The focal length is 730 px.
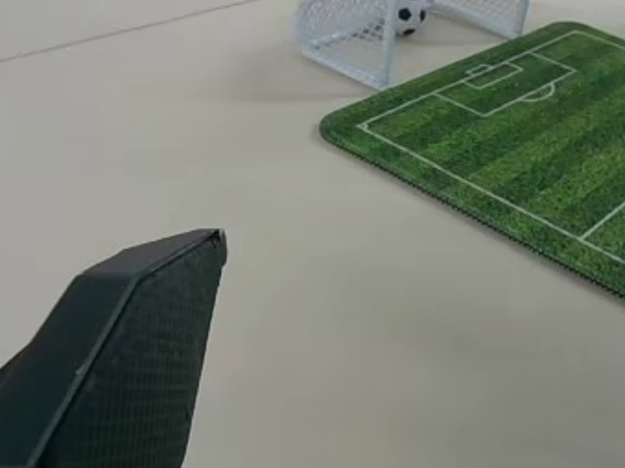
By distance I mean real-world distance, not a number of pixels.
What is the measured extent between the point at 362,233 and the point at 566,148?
10.0cm

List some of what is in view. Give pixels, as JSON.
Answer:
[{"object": "soccer ball", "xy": [410, 15]}]

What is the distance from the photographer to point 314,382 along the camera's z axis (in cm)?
18.6

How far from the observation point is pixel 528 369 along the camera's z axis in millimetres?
187

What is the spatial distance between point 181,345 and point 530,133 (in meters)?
0.23

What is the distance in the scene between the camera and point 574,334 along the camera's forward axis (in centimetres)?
19.8

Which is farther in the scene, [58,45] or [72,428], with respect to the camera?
[58,45]

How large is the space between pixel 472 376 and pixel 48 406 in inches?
5.47

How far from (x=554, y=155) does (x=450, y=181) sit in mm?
48

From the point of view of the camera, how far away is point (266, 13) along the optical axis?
40.5 centimetres

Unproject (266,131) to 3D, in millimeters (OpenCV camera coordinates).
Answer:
(-18, -41, 295)

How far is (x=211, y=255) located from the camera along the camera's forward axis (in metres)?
0.10

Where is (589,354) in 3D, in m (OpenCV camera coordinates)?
(0.075, 0.033, 0.191)

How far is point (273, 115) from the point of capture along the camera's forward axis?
0.31m

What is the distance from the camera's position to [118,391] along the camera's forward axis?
7.2 cm

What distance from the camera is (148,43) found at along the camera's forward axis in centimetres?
36.8

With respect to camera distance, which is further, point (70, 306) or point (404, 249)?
point (404, 249)
